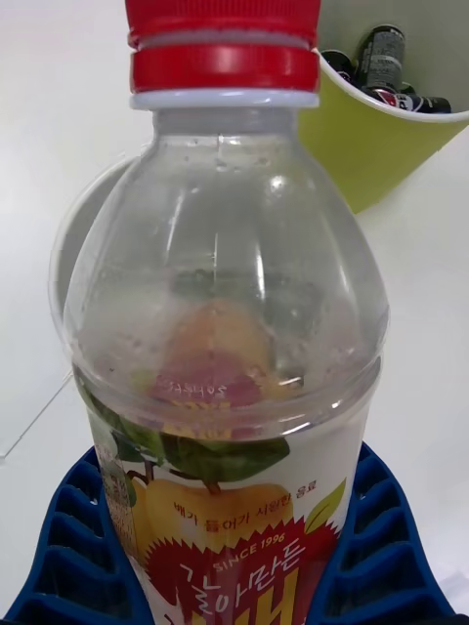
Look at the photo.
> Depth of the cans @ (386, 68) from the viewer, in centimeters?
~39.4 cm
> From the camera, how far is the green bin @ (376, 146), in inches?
~13.5 in
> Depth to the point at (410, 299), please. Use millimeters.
~503 mm
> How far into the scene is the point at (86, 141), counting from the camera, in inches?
~19.8 in
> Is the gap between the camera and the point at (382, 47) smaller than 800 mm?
Yes
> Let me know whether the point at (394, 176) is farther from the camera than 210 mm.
Yes
